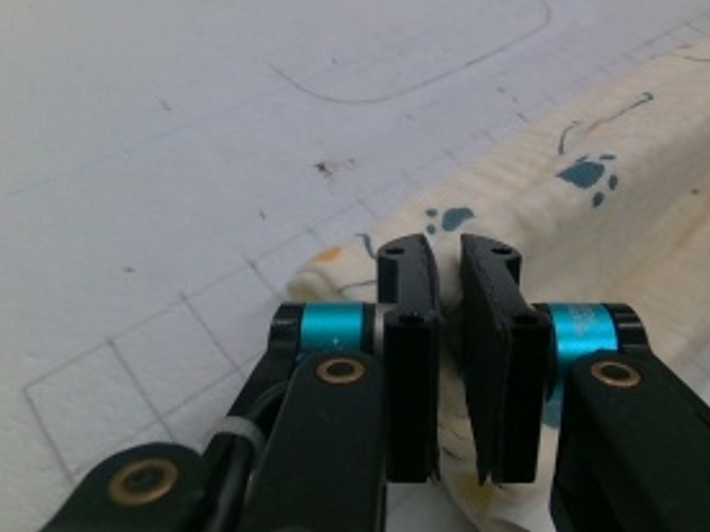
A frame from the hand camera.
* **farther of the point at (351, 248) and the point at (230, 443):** point at (351, 248)
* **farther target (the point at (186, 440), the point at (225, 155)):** point at (225, 155)
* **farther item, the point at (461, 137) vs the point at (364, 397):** point at (461, 137)
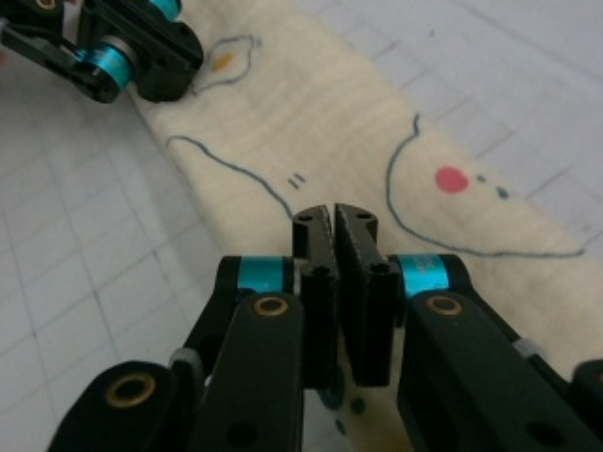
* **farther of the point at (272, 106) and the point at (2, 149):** point at (2, 149)
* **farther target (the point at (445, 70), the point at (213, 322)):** point at (445, 70)
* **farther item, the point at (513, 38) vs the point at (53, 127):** point at (53, 127)
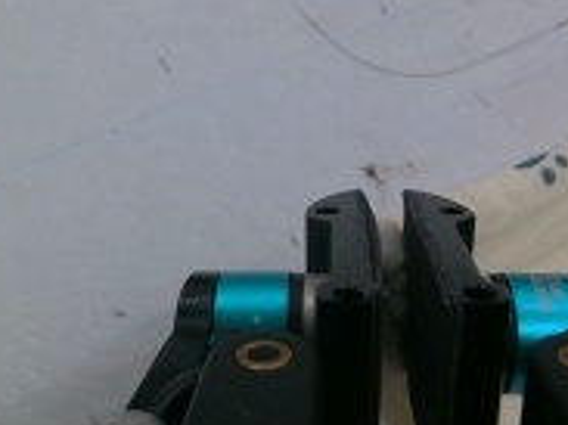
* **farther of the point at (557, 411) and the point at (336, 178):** point at (336, 178)
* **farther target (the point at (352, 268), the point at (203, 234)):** point at (203, 234)
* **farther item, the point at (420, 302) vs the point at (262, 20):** point at (262, 20)
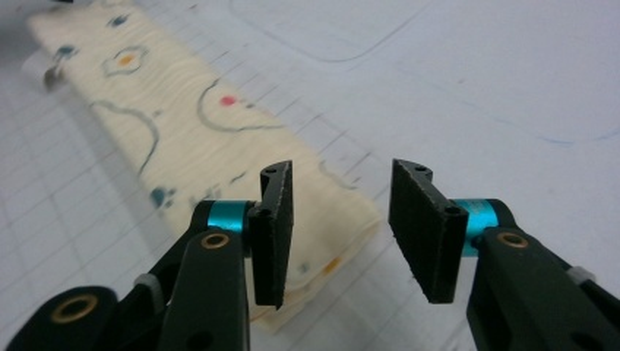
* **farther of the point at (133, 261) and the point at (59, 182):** point at (59, 182)
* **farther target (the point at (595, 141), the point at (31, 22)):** point at (31, 22)
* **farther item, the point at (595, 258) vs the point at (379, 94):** point at (379, 94)
